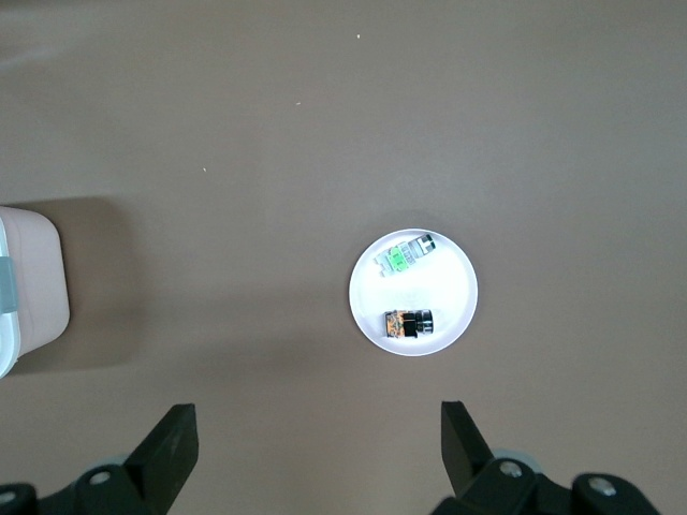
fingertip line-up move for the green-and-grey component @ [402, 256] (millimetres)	right: 93, up: 14
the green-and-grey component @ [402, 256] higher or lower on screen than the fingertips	higher
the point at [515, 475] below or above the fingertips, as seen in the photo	below
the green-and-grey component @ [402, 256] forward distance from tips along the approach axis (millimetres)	421
